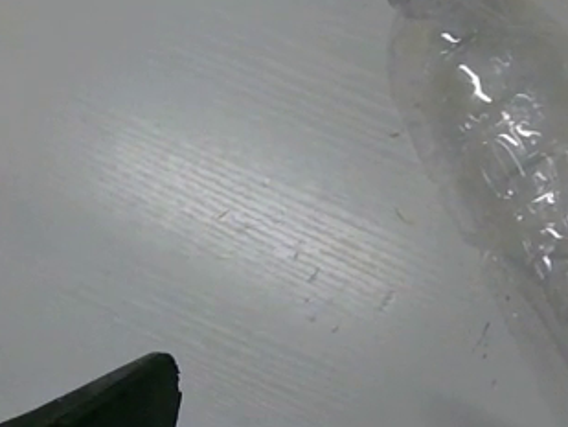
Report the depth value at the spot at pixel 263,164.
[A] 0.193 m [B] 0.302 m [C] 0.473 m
[B]
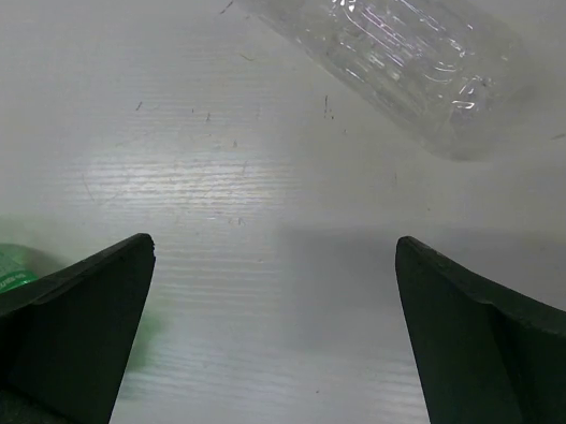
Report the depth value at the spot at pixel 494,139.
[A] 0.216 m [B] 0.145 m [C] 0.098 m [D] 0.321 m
[A]
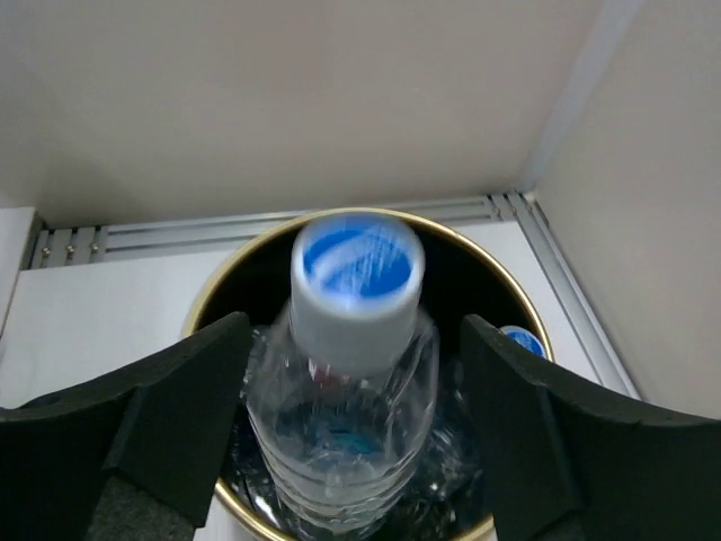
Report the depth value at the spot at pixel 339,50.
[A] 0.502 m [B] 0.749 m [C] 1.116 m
[A]
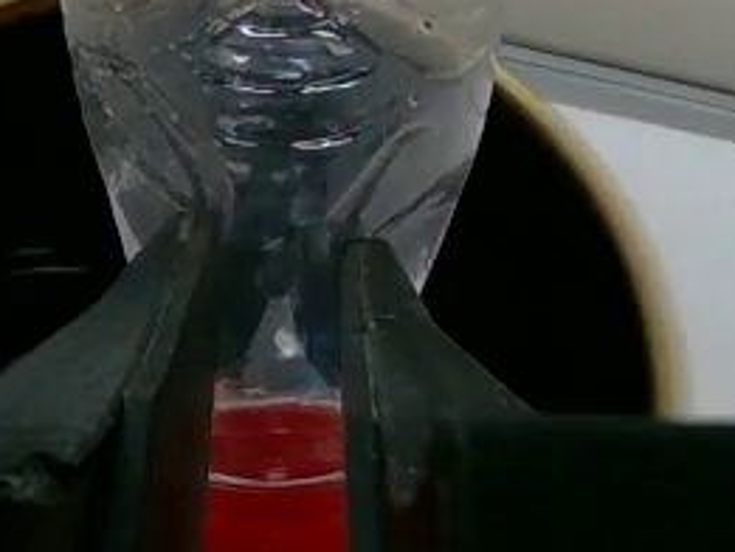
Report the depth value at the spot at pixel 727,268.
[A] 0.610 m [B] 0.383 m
[A]
